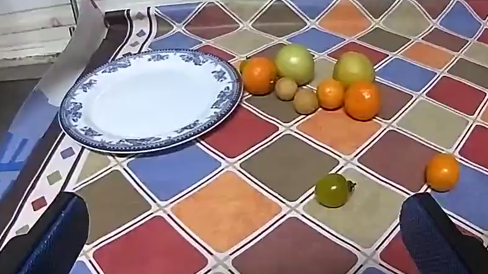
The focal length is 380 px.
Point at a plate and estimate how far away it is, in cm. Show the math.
Pixel: (150, 101)
Edge pixels: (59, 120), (241, 83)
Size in the image = sqrt((241 - 59)^2 + (120 - 83)^2) = 186 px
Physical size: about 21.9 cm
Depth = focal length * physical size / size in the image = 380 * 21.9 / 186 = 44.7 cm
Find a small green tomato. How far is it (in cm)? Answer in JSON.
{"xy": [333, 190], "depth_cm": 29.1}
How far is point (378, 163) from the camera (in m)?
0.34
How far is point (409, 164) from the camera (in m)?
0.33
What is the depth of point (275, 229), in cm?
28.4
